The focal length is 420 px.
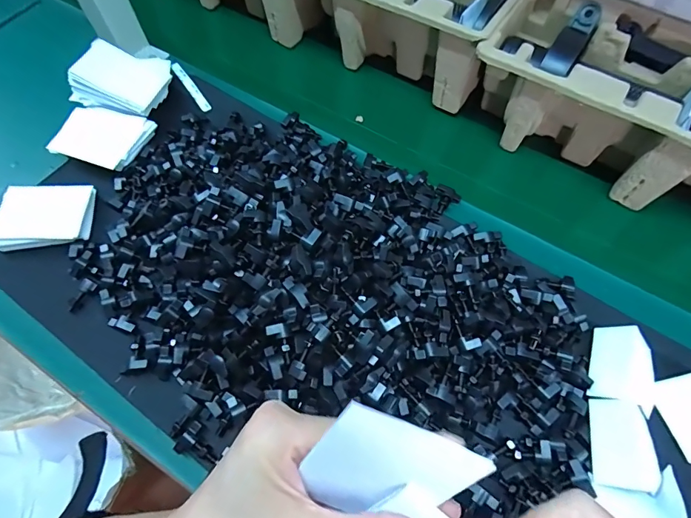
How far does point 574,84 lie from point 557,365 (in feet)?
0.797

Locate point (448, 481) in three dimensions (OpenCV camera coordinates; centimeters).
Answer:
(4.2, 9.0, 17.0)

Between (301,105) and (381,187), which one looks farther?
(301,105)

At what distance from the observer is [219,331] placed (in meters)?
0.345

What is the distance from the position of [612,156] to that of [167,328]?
0.461 meters

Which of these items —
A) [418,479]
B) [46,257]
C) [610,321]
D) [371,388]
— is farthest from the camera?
[46,257]

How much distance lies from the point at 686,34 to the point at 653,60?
0.037 meters

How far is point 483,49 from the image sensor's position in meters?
0.384

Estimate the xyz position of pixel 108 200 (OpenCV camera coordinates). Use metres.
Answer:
(-0.235, -0.058, 0.415)

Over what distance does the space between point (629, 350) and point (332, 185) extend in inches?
11.07

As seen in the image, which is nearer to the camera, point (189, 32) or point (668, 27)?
point (668, 27)

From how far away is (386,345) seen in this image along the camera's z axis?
31.8cm

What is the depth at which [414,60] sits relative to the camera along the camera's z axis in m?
0.492

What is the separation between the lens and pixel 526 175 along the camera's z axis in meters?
0.501

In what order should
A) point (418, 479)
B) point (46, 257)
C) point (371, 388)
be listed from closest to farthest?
point (418, 479)
point (371, 388)
point (46, 257)

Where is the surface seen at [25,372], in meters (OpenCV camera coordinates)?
(-0.511, 0.182, 0.669)

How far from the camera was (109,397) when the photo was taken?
35.9 centimetres

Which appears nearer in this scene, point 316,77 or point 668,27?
point 668,27

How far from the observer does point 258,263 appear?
334 millimetres

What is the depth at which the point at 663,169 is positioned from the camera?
0.378 m

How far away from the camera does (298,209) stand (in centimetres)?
34.3

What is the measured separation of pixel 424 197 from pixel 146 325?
0.282m

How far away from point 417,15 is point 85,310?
415 millimetres
